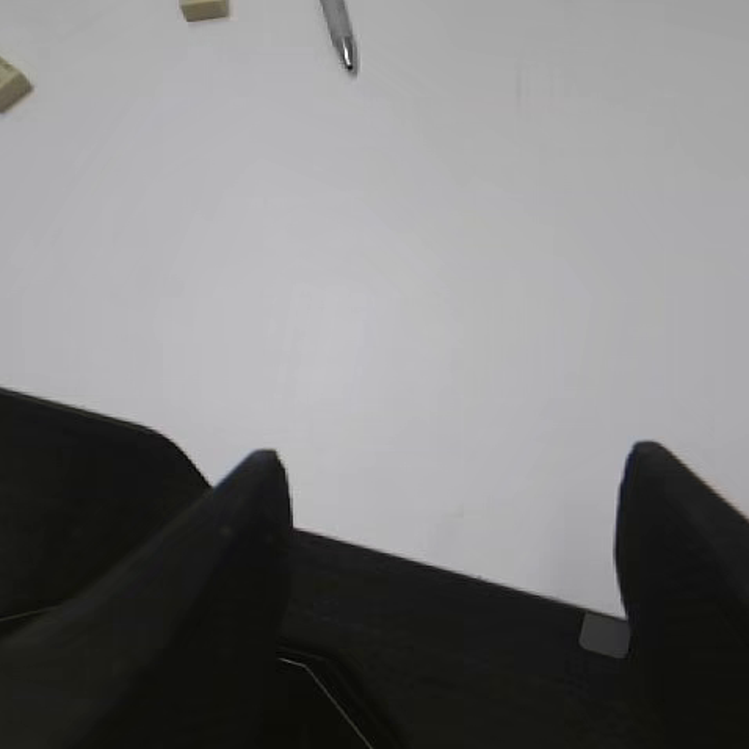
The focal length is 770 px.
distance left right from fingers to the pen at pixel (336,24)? 5.5 cm left
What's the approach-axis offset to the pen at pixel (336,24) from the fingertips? around 32.2 cm
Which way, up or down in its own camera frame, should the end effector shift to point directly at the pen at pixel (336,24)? up
